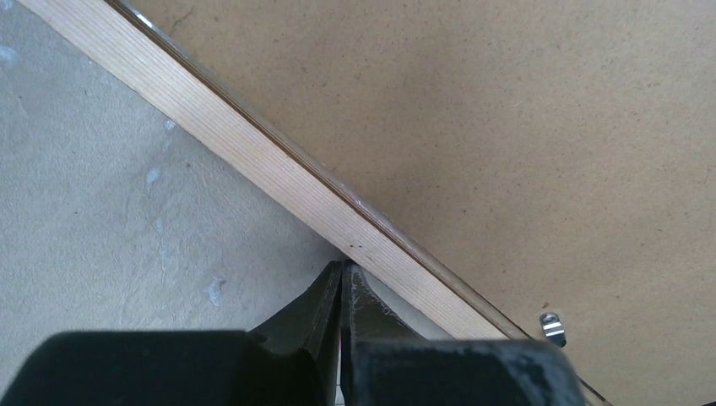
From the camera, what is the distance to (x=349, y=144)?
13.7cm

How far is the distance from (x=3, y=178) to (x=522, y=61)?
187mm

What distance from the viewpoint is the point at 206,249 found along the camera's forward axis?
0.14m

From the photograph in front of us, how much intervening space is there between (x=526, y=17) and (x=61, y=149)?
0.561 feet

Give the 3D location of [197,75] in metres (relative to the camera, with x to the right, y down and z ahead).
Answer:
(-0.056, -0.044, 0.121)

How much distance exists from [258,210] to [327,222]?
2.7 centimetres

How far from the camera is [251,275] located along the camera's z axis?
5.85 inches

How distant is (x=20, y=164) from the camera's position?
0.12 metres

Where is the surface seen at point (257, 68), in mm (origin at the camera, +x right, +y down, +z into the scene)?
(-36, -48, 125)

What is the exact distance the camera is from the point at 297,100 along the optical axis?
13.0 centimetres

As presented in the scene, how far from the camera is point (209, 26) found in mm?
119

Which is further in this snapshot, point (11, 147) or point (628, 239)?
point (628, 239)

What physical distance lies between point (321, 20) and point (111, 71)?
0.07 m

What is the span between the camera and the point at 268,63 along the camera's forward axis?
0.12 m

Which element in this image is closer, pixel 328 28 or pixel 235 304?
pixel 328 28

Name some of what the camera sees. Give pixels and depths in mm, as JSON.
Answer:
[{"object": "backing board", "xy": [507, 128], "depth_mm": 142}, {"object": "table", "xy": [101, 211], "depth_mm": 130}]

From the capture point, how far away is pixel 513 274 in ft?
0.55

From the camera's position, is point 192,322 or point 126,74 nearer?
point 126,74
